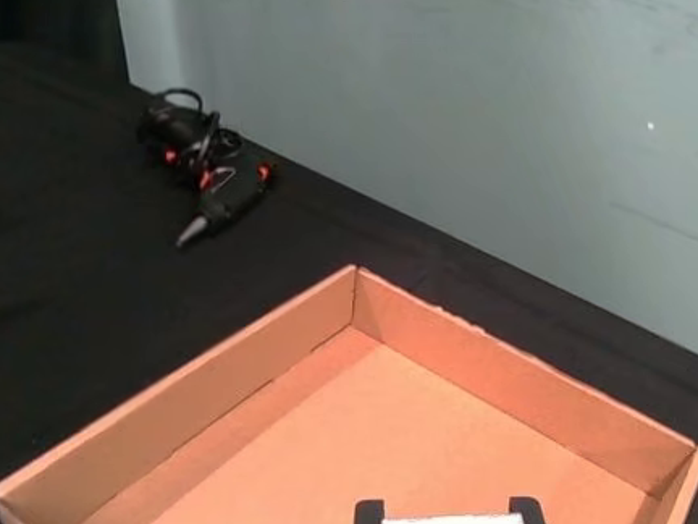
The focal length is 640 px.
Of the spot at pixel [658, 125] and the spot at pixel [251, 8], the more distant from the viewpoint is the spot at pixel [251, 8].
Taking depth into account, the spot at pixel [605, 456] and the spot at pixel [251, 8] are 31 inches apart.
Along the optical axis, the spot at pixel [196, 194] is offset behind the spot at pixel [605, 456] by 8 inches.
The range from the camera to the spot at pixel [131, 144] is 21 inches.
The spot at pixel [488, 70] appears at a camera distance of 27 inches.
